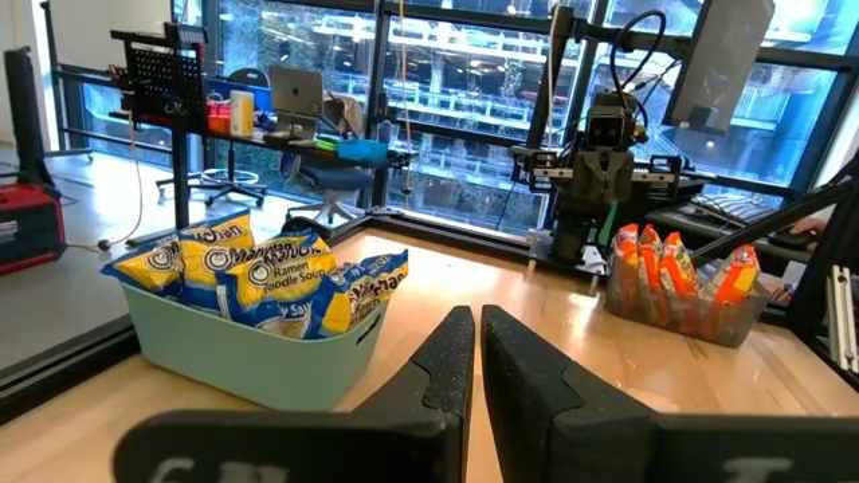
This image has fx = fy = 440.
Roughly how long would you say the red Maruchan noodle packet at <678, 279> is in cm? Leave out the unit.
15.0
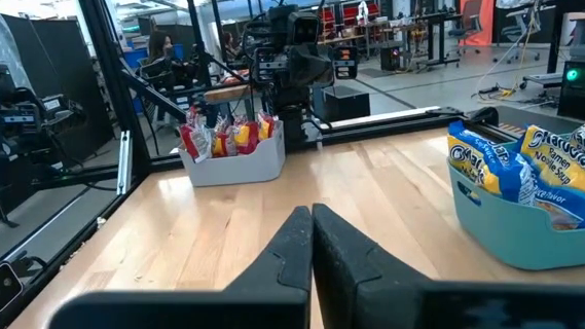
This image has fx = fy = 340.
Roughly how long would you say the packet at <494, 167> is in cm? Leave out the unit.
10.2
